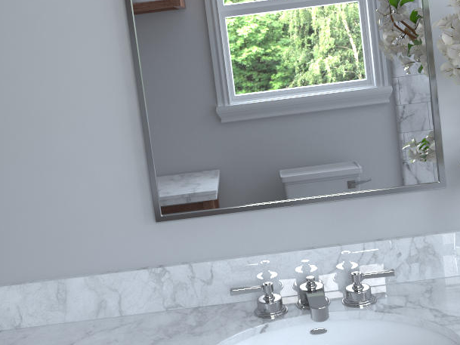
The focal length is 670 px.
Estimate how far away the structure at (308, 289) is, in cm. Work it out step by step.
Edge pixels: (231, 293), (394, 271)
Real span ~ 38.0 cm
Apparent span = sqrt((394 - 231)**2 + (293 - 271)**2) = 164 px
Distance = focal length * real span / apparent span = 670 * 38.0 / 164 = 155.2 cm
